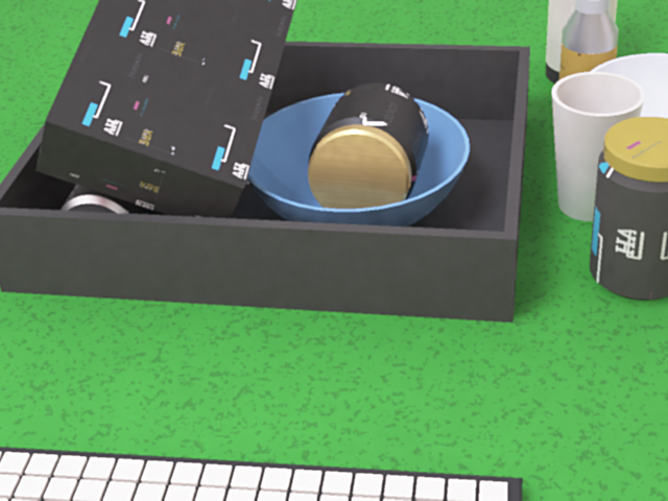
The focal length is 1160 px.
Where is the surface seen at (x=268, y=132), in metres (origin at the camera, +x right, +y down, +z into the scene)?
(-0.056, -0.101, 0.989)

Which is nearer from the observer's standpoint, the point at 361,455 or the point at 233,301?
the point at 361,455

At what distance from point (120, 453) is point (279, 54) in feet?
1.141

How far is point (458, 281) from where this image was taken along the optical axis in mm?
835

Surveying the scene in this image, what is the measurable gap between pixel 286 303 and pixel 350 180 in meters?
0.105

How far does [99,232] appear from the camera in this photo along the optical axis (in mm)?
864

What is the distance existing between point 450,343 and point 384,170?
139 millimetres

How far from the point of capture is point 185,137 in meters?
0.851

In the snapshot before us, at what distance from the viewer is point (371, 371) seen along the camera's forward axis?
0.816 m

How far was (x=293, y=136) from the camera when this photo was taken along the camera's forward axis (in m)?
1.007

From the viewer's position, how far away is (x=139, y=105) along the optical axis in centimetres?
85.4

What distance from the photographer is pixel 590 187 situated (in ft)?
3.030

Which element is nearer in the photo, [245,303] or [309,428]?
[309,428]

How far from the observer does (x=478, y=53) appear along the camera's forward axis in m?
1.045

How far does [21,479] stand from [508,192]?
0.395 metres

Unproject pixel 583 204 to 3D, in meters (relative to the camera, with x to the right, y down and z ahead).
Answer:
(0.202, -0.038, 0.937)

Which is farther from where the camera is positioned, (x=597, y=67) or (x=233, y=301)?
(x=597, y=67)

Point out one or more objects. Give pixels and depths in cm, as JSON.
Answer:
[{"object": "cup", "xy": [588, 132], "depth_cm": 88.9}, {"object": "jar", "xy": [647, 207], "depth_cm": 80.6}]
